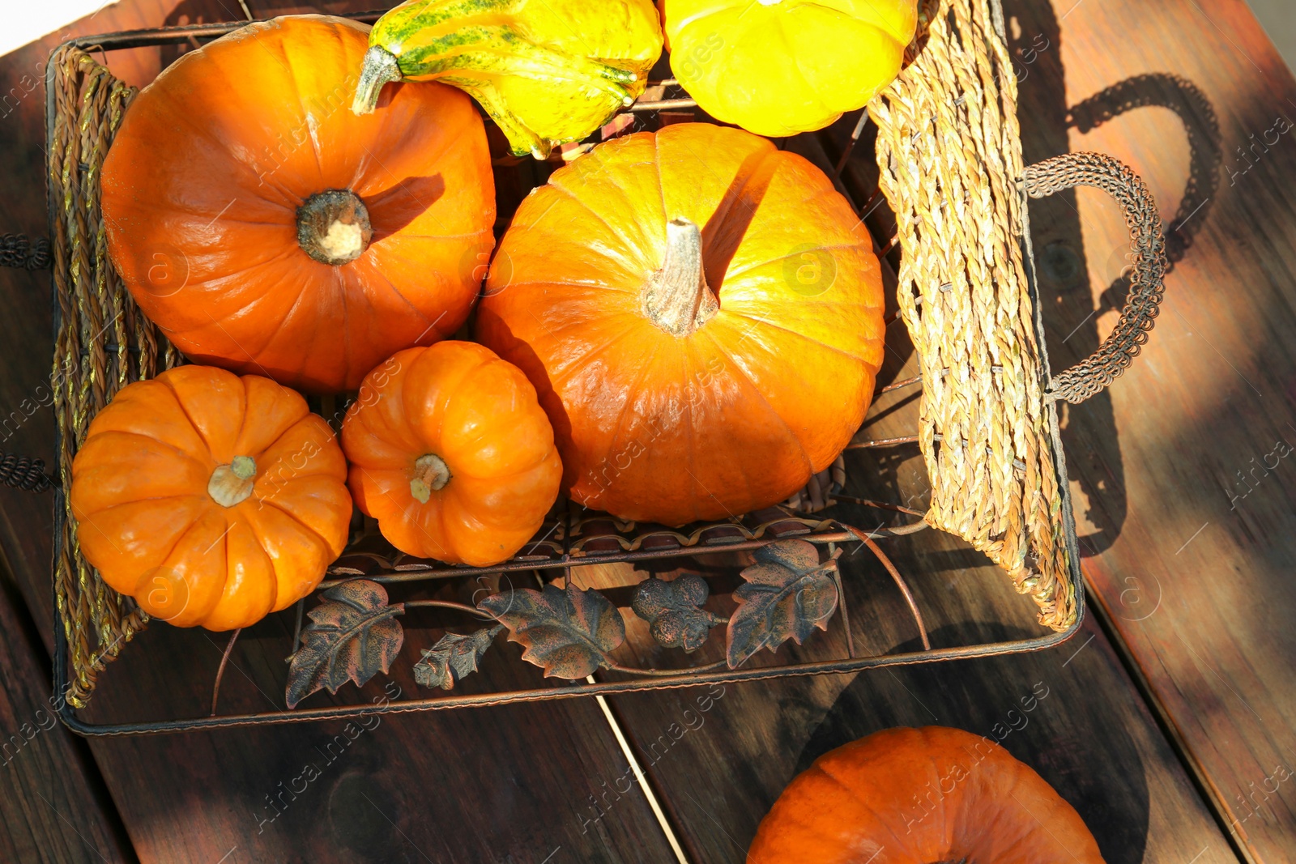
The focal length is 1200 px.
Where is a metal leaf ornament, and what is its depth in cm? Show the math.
Position in the image: (560, 627)
Endpoints: (477, 604), (620, 644)
Apparent size = √((620 − 477)² + (644 − 604)²) = 148 px
True size ≈ 6.1 cm
Distance = focal length × true size / apparent size = 1200 × 6.1 / 148 = 49.5 cm
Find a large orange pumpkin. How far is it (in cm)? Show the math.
Position in the image: (691, 321)
Endpoints: (594, 151), (788, 492)
Apparent size = √((788 − 594)² + (492 − 151)²) = 392 px
True size ≈ 17.1 cm
Distance = focal length × true size / apparent size = 1200 × 17.1 / 392 = 52.3 cm
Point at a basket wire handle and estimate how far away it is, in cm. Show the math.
Position in the image: (1140, 283)
Endpoints: (1101, 153), (1116, 376)
Apparent size = √((1116 − 1101)² + (376 − 153)²) = 224 px
True size ≈ 9.5 cm
Distance = focal length × true size / apparent size = 1200 × 9.5 / 224 = 50.9 cm
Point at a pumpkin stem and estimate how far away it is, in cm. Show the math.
Position in the image: (680, 283)
Endpoints: (677, 334), (684, 219)
Apparent size = √((684 − 677)² + (334 − 219)²) = 115 px
True size ≈ 4.7 cm
Distance = focal length × true size / apparent size = 1200 × 4.7 / 115 = 49.0 cm
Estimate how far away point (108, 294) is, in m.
0.526
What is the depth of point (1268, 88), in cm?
63.5
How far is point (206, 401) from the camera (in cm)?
48.8
